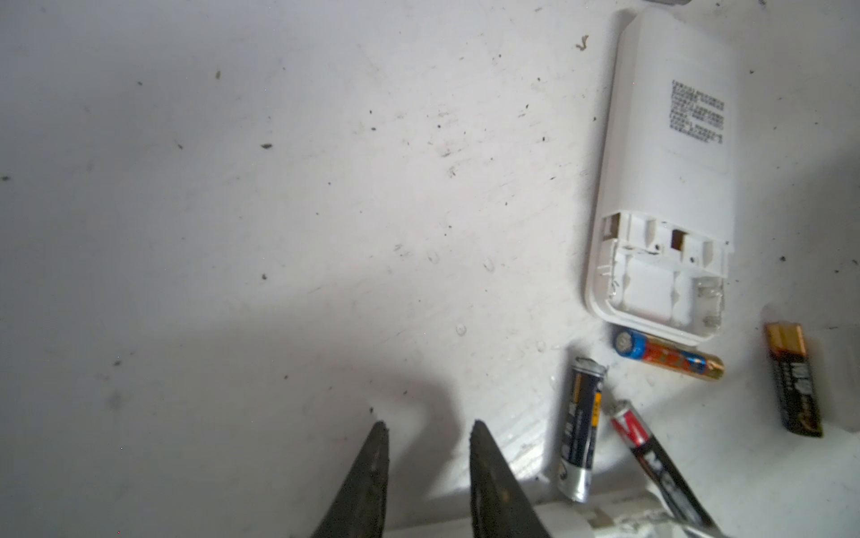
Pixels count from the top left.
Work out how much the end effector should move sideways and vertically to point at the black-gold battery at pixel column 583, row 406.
54 millimeters right and 0 millimeters up.
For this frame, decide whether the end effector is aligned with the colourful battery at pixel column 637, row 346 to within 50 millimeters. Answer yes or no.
No.
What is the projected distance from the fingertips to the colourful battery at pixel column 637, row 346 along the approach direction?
22 millimeters.
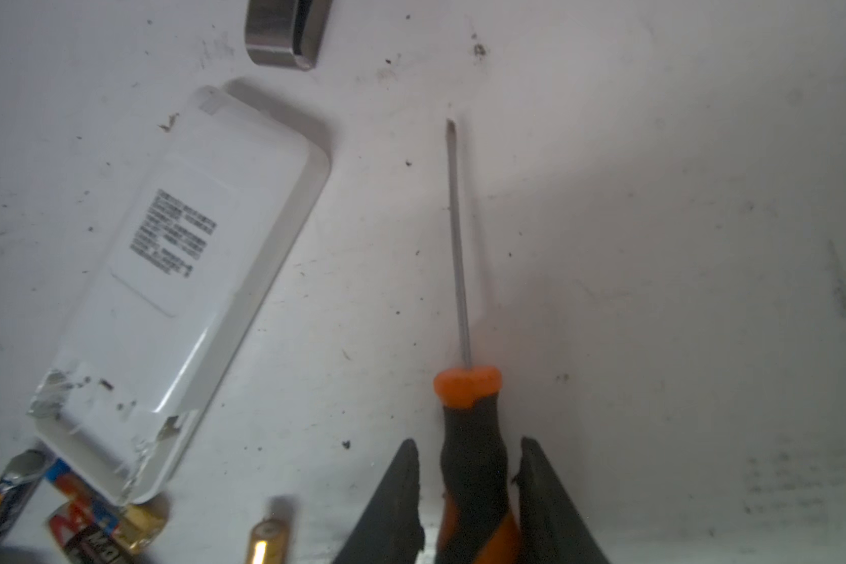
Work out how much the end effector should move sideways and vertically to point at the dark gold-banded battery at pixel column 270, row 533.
62 millimeters left and 34 millimeters down.
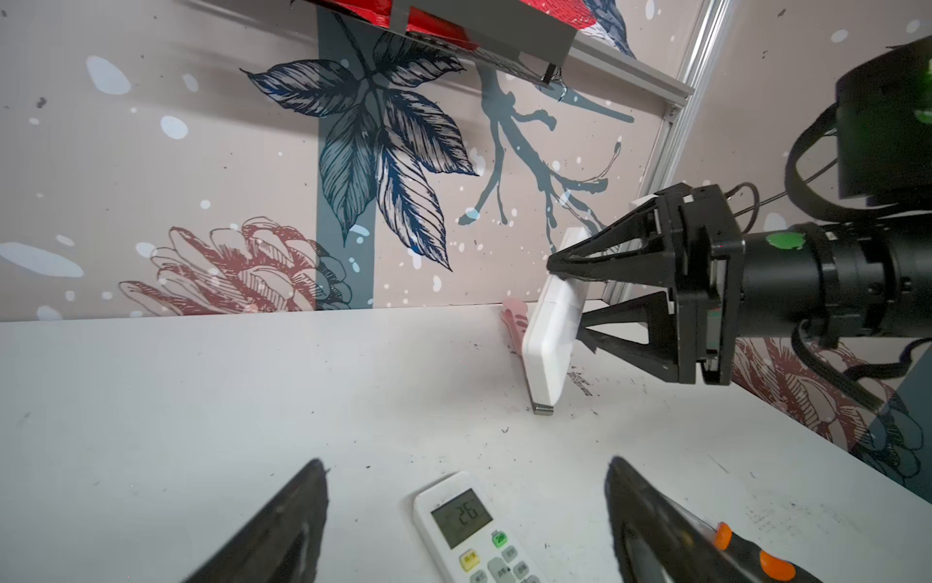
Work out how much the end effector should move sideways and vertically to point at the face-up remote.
10 millimeters right and 155 millimeters down.
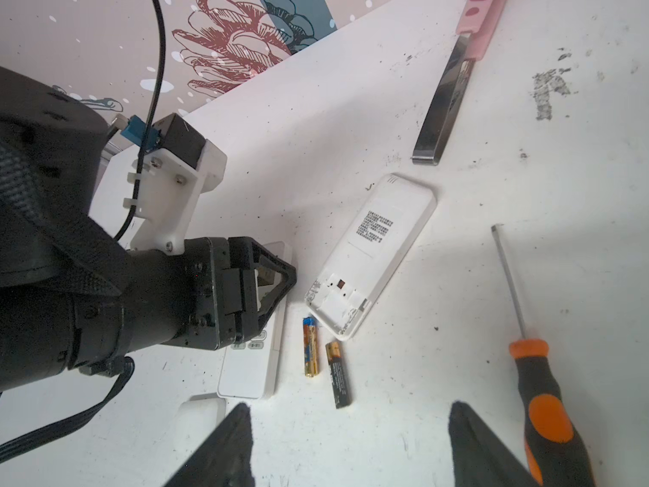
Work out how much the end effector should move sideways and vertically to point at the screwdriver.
93 millimeters right and 45 millimeters down.
